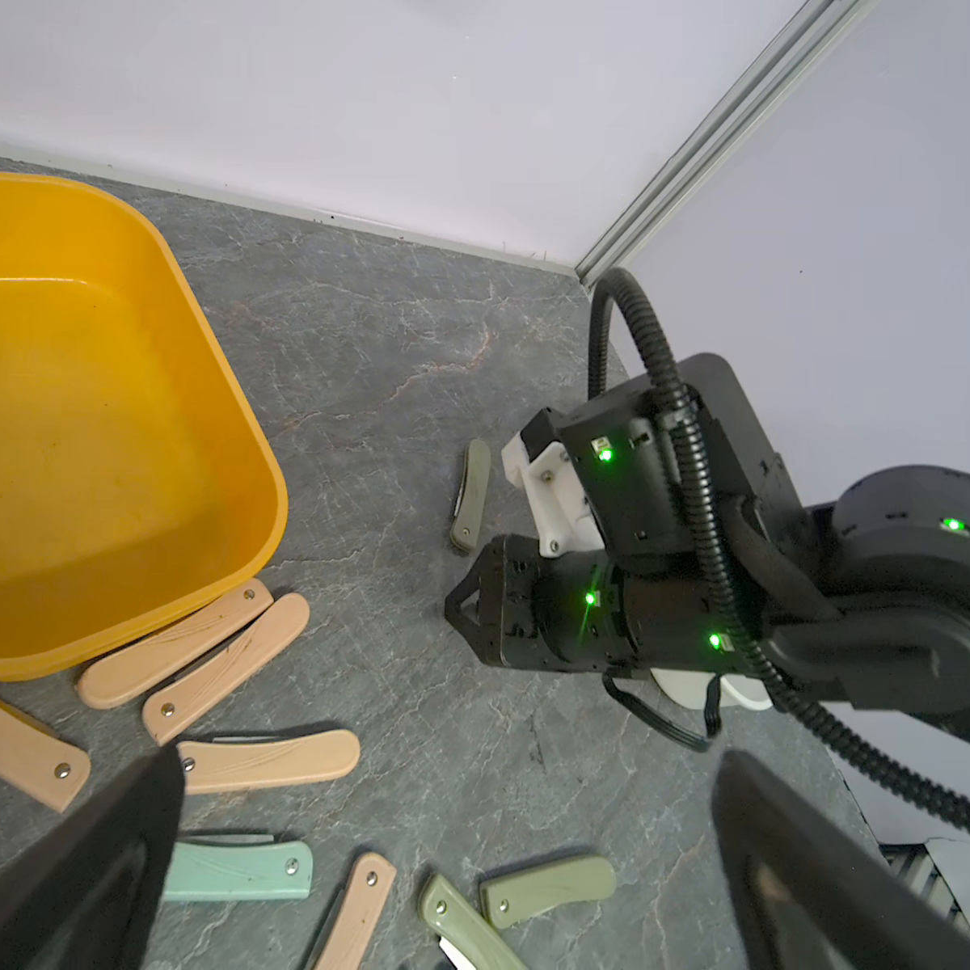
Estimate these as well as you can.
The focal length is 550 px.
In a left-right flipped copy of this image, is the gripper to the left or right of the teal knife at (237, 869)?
left
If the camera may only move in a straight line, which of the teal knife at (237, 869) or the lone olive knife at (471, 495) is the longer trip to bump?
the lone olive knife
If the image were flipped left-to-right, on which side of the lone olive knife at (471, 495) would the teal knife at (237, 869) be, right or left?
right
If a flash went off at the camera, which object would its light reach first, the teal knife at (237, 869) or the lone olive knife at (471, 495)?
the teal knife
